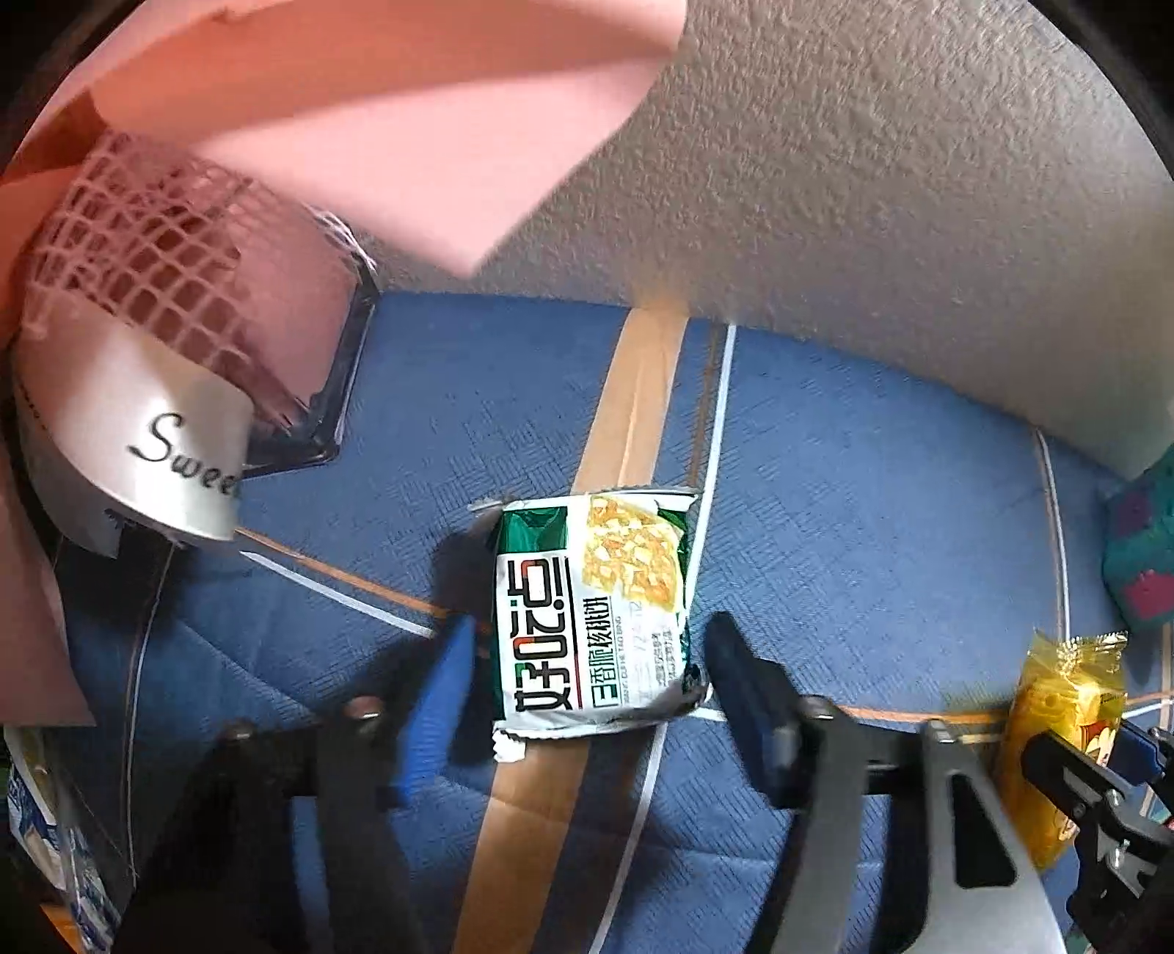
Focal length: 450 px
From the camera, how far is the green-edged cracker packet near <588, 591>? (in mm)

About 99 mm from the camera.

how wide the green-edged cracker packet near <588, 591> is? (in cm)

Approximately 4.3 cm.

